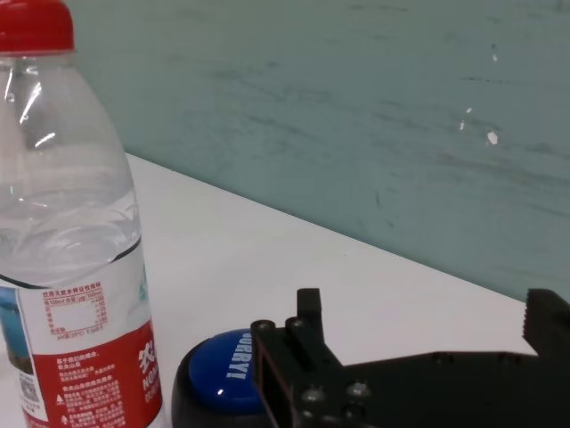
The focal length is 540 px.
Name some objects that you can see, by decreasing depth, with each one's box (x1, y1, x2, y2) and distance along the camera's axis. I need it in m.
1. blue push button: [189, 329, 264, 415]; 0.294 m
2. plastic water bottle: [0, 0, 167, 428]; 0.219 m

